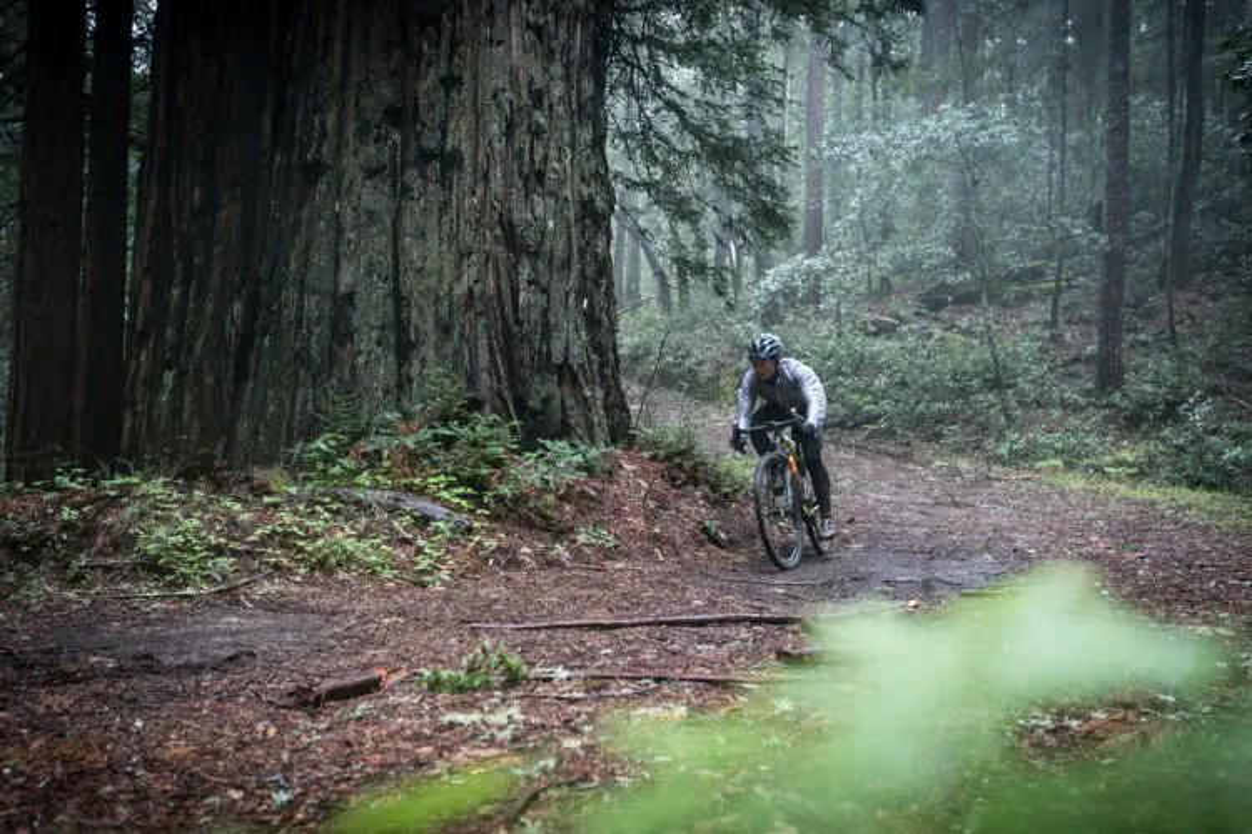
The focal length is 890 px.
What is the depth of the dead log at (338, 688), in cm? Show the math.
Endpoints: (288, 700), (387, 678)
Physical size ≈ 38.7 cm
Size in the image = √((387 - 288)² + (700 - 678)²) = 101 px
Depth = focal length × physical size / size in the image = 890 × 38.7 / 101 = 341.0 cm
